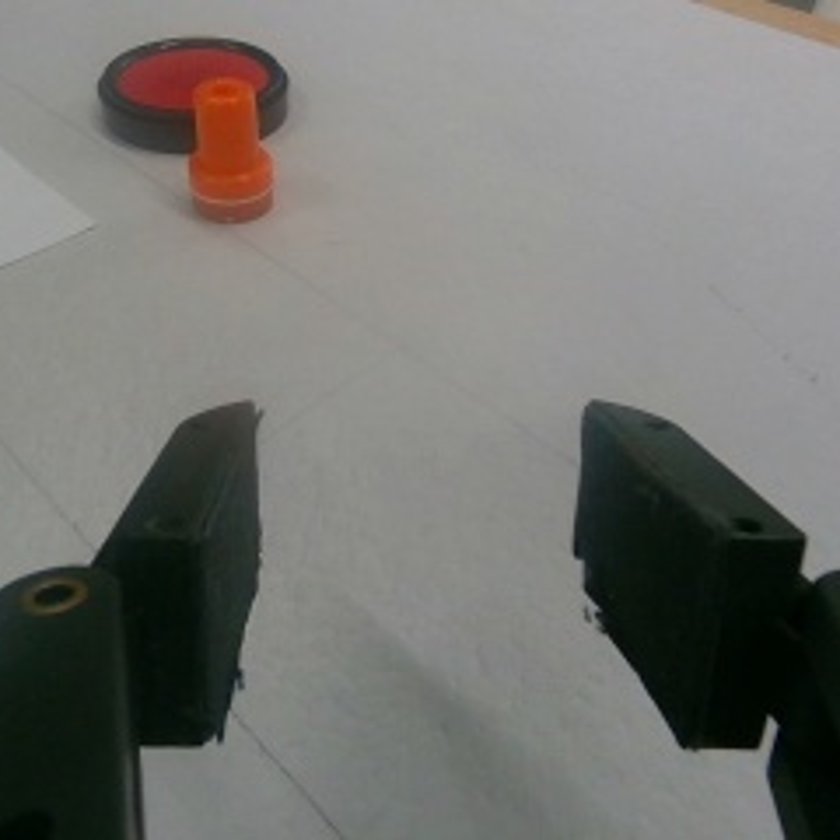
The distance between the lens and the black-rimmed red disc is 11.0 inches.
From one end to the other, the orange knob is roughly 1.6 inches.
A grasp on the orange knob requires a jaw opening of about 0.7 inches.
